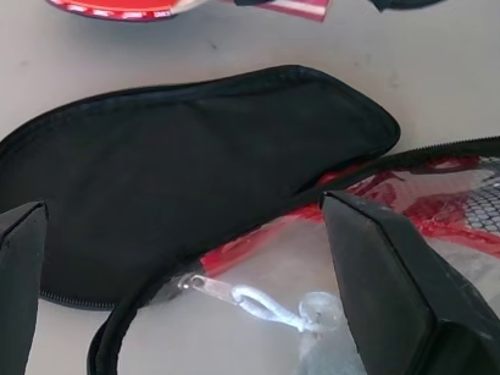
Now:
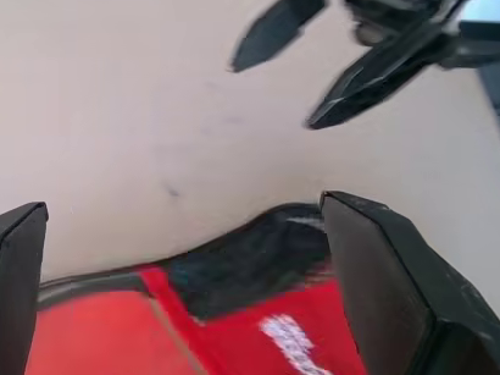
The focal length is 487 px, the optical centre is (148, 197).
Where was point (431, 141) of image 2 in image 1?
[450, 33]
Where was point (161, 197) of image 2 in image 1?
[206, 52]
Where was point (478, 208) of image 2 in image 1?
[476, 82]
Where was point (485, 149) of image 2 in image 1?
[499, 43]
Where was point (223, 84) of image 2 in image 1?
out of view
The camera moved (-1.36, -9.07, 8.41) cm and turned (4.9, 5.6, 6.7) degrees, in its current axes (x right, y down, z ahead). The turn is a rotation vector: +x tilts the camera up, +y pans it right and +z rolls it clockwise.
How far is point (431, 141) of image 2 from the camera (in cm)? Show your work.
Match in image 1: (450, 33)
Lens distortion: small
Without the rotation = (450, 33) rotated by (-4.9, -5.6, -6.7) degrees = (364, 57)
Shift in y = 57 - 141 = -84 px
Pixels from centre = 57 - 197 = -140 px
Depth = (focal length * move down - pixels from centre * move ahead) / shift = (487 * (-9.07) - (-140) * 8.41) / (-84) = (-4417.09 - (-1177.4)) / (-84) = -3239.69 / (-84) = 38.6 cm
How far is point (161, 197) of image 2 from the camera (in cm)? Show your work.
Match in image 1: (206, 52)
Lens distortion: small
Without the rotation = (206, 52) rotated by (-4.9, -5.6, -6.7) degrees = (143, 94)
Shift in y = 94 - 197 = -103 px
Pixels from centre = 94 - 197 = -103 px
Depth = (focal length * move down - pixels from centre * move ahead) / shift = (487 * (-9.07) - (-103) * 8.41) / (-103) = (-4417.09 - (-866.23)) / (-103) = -3550.86 / (-103) = 34.5 cm
